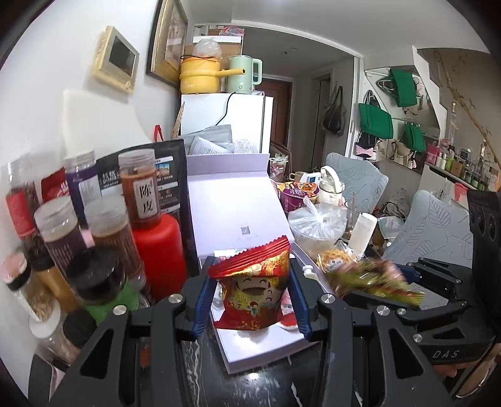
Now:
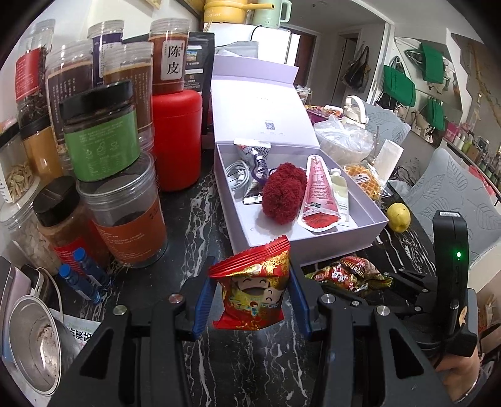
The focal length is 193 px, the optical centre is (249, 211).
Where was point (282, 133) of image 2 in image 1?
[257, 235]
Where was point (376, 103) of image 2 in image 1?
[356, 146]
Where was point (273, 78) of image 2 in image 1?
[246, 169]
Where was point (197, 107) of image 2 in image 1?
[175, 238]
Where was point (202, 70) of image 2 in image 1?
[177, 183]
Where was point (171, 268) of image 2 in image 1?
hidden
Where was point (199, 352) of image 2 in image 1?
out of view
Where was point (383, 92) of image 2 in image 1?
[361, 132]
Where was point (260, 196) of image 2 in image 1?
hidden
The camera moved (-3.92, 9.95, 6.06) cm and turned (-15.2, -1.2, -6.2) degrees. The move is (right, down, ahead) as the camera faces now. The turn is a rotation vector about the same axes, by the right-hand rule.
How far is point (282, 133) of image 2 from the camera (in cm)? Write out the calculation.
In image 1: (257, 235)
Lens distortion: too large to triangulate
Estimated depth: about 36.0 cm
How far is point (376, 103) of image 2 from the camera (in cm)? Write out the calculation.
In image 1: (356, 146)
Lens distortion: too large to triangulate
Estimated depth: about 141.1 cm
